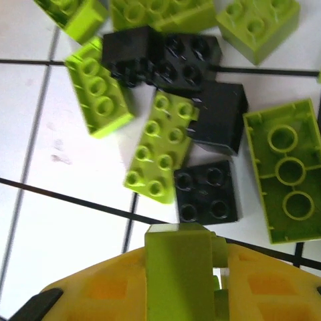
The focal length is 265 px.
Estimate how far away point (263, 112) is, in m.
0.128
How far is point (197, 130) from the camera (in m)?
0.128
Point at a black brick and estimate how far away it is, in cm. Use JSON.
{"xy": [208, 194], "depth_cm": 13.5}
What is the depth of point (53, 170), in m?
0.196
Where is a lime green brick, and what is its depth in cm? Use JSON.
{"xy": [180, 267], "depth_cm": 6.9}
